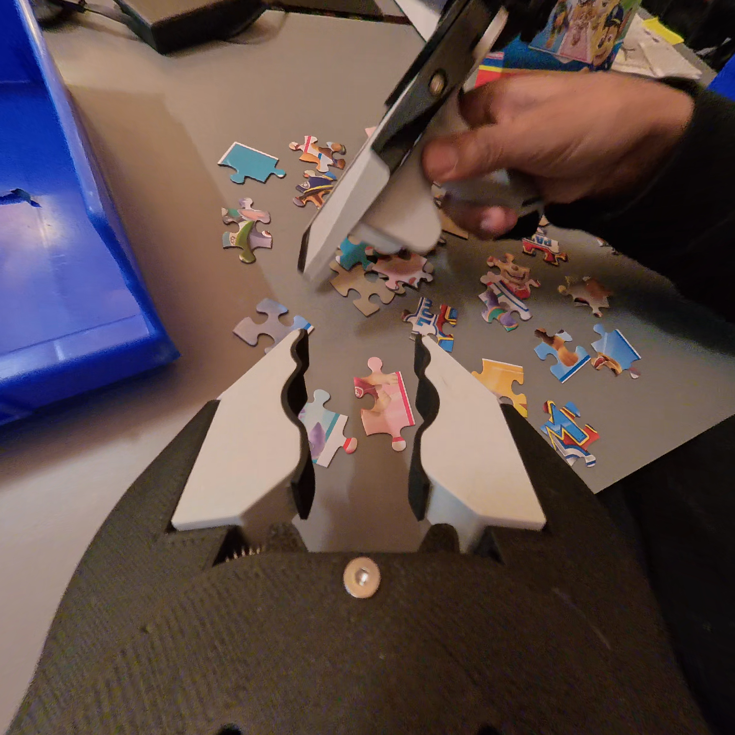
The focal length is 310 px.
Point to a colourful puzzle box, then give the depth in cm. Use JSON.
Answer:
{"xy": [572, 36], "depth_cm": 34.7}

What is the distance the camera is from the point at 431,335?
23.0 cm

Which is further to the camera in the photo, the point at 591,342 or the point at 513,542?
the point at 591,342

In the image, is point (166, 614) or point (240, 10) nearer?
point (166, 614)

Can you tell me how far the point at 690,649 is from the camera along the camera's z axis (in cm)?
18.8

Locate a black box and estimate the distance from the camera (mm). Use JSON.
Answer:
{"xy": [190, 23], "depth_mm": 287}

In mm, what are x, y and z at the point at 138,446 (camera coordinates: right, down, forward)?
(-122, 42, 163)

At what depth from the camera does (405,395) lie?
0.678 feet

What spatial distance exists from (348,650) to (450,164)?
0.614 ft

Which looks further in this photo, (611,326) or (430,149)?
(611,326)

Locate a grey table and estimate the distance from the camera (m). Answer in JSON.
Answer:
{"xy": [207, 103], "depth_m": 0.274}

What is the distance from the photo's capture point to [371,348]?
0.216 m

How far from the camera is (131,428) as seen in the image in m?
0.166

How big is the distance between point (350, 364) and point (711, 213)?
0.232 metres

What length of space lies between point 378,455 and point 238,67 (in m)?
0.390

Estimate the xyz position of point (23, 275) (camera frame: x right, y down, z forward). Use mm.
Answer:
(-204, -55, 183)

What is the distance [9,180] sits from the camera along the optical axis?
20.5cm

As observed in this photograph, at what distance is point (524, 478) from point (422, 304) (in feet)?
0.605

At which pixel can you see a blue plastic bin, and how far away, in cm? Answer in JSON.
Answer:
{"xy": [59, 239], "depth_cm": 19.6}

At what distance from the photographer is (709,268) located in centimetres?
20.2

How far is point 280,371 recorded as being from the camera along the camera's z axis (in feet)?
0.346
